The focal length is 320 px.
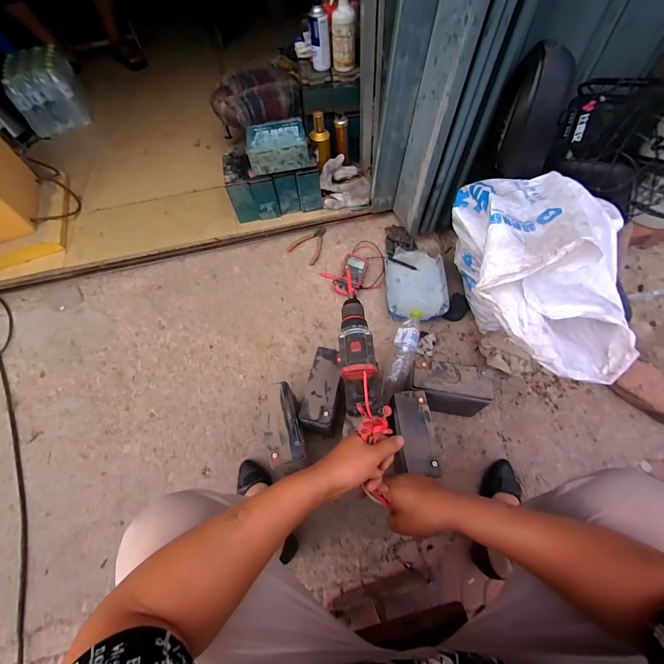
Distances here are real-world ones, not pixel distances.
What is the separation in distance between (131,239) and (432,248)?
106.1 cm

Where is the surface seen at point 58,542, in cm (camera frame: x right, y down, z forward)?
(-65.9, 50.7, 77.8)

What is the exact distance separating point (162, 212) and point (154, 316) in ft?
1.488

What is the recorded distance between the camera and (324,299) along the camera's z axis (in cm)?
103.1

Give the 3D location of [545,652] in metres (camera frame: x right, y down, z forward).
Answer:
(0.237, 0.356, 0.359)

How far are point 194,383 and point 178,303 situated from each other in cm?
27.7

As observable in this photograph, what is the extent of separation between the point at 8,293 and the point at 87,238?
29.7 centimetres

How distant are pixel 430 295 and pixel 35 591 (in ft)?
4.092

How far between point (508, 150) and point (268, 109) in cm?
82.5

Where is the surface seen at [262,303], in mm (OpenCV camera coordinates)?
(-221, -92, 1032)

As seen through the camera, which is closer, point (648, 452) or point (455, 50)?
point (455, 50)

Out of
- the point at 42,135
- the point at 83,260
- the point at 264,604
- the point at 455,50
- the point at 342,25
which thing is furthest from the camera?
the point at 42,135

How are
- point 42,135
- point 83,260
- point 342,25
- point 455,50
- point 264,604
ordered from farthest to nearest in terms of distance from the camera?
point 42,135, point 83,260, point 342,25, point 455,50, point 264,604

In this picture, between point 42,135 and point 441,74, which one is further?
point 42,135

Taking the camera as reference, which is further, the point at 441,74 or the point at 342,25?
the point at 342,25

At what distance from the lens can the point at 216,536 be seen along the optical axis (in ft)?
1.013

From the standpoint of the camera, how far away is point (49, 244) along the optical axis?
3.705 ft

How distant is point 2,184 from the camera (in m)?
1.041

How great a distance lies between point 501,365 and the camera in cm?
90.6

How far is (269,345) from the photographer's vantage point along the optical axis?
38.68 inches

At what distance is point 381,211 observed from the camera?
110.6 centimetres

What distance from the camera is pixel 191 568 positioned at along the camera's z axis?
0.934 feet

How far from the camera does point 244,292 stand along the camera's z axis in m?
1.048
